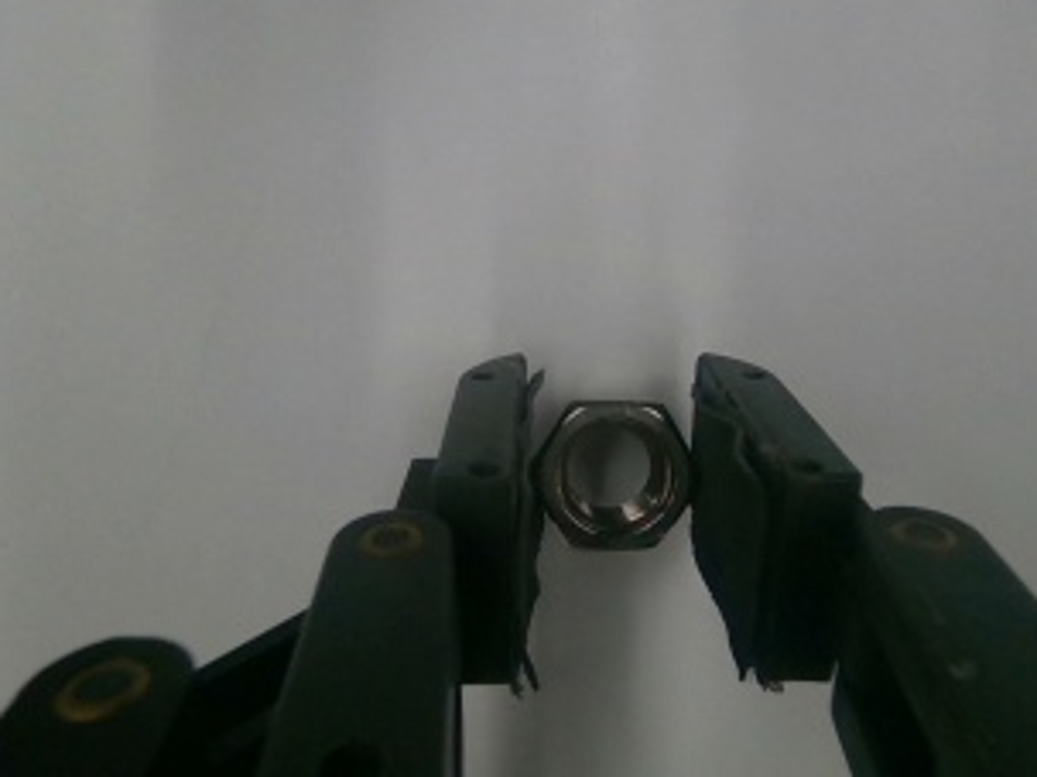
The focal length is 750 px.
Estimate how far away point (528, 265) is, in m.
0.113
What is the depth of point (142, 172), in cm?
11.2
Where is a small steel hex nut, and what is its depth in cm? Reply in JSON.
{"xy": [631, 525], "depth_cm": 9.0}
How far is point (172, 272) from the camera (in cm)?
11.3
